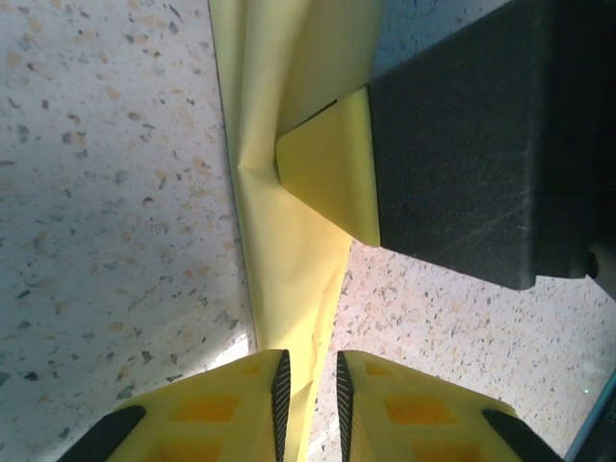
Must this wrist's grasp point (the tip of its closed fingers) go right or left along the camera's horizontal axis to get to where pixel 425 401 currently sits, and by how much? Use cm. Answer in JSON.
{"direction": "right", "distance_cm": 2.0}

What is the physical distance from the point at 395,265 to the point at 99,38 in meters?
0.116

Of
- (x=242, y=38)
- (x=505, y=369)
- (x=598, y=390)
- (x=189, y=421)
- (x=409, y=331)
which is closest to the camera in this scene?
(x=189, y=421)

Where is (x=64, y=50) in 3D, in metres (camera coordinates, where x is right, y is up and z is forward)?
(-0.054, 0.040, 0.082)

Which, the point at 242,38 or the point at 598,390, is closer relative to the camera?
the point at 242,38

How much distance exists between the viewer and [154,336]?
9.8 centimetres

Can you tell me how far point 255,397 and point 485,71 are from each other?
7.2cm

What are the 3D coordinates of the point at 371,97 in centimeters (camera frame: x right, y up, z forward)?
(1.3, 2.8, 7.8)

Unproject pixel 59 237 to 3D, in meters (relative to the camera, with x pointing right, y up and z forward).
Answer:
(-0.056, -0.002, 0.084)

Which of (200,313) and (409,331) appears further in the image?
(409,331)

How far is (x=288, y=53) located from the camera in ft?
0.358

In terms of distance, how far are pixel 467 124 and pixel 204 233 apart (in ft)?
0.229

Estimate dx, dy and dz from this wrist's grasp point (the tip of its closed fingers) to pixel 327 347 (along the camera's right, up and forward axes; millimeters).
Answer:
(6, -6, 36)

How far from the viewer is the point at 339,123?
83 millimetres

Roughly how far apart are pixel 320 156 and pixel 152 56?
0.048 metres

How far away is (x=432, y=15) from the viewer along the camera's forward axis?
5.69 inches

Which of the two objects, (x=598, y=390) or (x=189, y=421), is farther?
(x=598, y=390)

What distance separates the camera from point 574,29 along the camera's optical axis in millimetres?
64

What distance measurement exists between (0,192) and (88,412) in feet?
0.181

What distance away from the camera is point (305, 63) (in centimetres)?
11.4

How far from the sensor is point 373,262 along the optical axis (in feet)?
0.454

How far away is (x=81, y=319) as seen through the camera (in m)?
0.088

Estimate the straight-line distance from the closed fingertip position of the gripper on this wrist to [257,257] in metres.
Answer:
0.035

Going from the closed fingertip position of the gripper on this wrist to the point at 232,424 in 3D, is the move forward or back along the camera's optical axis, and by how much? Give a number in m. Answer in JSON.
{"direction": "back", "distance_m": 0.035}

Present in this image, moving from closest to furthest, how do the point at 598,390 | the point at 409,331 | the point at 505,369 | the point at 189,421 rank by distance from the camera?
1. the point at 189,421
2. the point at 409,331
3. the point at 505,369
4. the point at 598,390

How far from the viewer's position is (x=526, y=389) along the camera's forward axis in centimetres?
21.3
